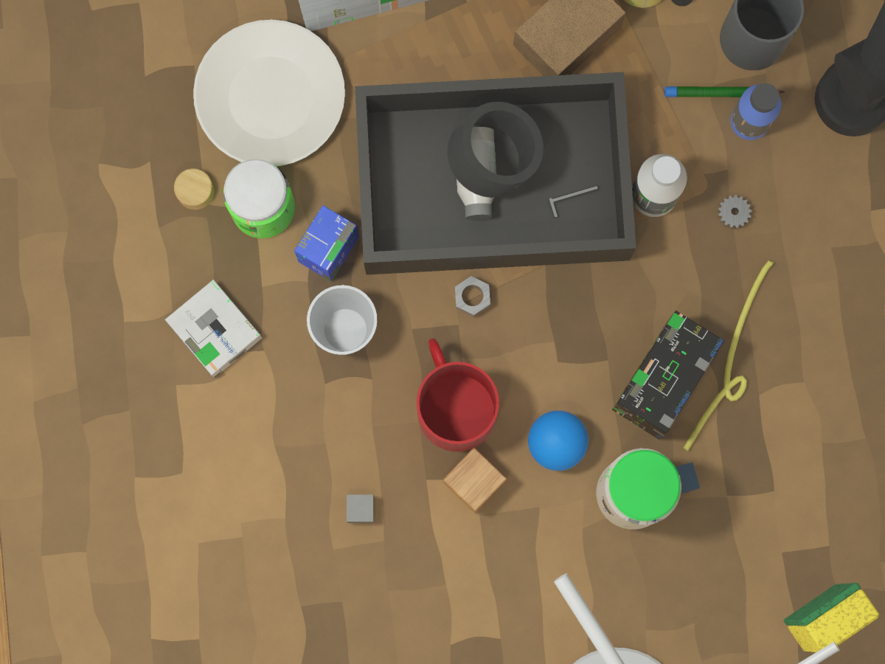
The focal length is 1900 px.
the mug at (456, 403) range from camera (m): 2.14
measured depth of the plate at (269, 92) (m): 2.19
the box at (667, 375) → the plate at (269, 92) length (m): 0.56
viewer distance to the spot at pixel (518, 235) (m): 2.17
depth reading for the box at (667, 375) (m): 2.07
